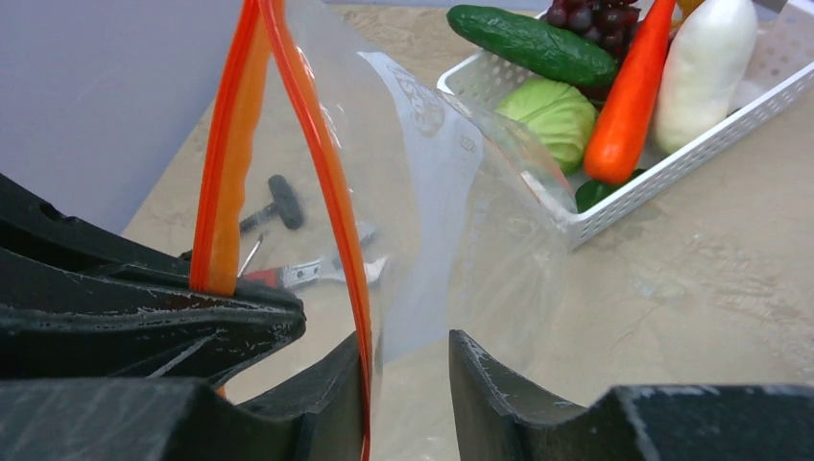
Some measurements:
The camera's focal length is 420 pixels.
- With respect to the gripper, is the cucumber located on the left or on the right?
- right
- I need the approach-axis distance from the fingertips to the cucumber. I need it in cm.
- around 30.5cm
